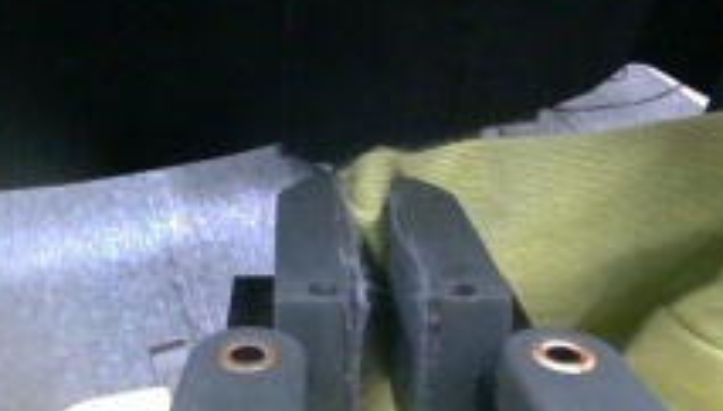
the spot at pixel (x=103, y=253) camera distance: 132 cm
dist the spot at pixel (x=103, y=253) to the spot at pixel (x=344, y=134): 50 cm
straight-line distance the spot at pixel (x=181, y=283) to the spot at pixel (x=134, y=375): 19 cm
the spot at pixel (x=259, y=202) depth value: 142 cm
